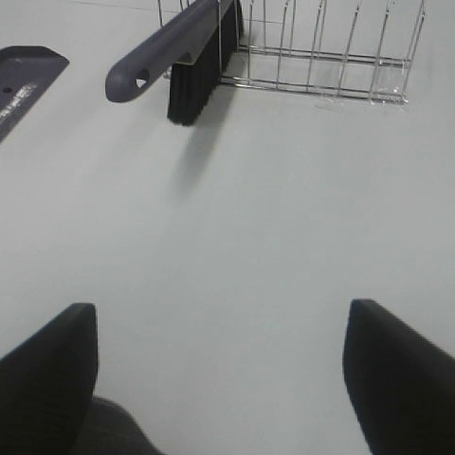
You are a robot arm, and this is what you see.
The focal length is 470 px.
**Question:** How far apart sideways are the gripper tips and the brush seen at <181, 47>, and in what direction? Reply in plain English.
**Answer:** Best guess: 0.026 m to the left.

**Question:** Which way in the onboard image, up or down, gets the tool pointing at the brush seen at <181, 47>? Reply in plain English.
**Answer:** Nudge it up.

